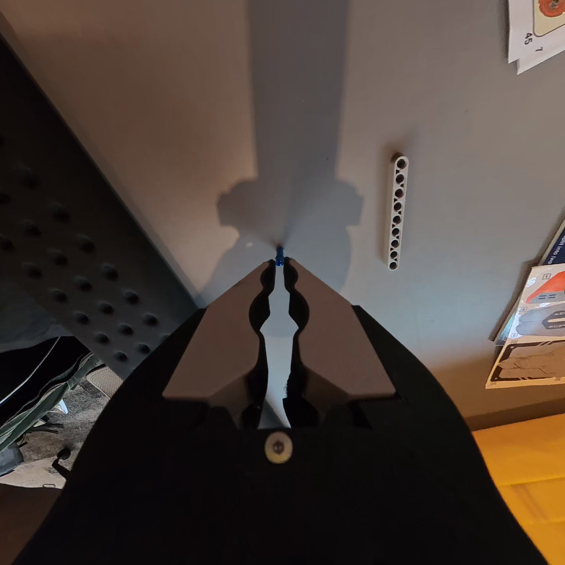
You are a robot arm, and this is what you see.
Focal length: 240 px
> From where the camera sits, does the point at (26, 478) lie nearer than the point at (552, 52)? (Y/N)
N
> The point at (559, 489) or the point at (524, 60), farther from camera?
The point at (559, 489)
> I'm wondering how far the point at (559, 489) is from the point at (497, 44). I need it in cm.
About 32.6 cm
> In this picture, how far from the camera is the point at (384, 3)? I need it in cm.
About 11.1 cm
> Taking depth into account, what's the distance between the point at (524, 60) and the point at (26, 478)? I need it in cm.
About 292.9 cm
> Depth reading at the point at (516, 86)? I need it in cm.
About 12.4 cm
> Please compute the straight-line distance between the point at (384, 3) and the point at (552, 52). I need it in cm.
About 8.7 cm
